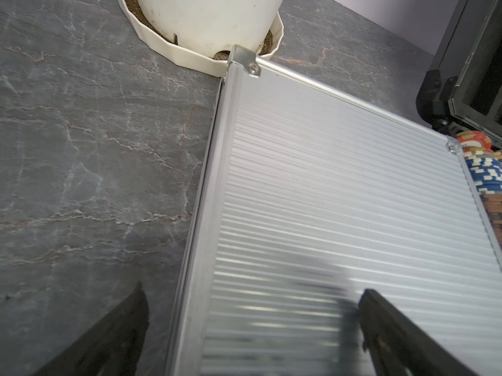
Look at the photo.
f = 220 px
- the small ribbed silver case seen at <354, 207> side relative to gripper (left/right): right
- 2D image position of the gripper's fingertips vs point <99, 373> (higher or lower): higher
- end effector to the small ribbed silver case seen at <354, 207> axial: 0.039 metres
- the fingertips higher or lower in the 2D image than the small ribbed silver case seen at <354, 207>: lower
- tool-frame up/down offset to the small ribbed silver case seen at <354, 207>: 0.022 metres up
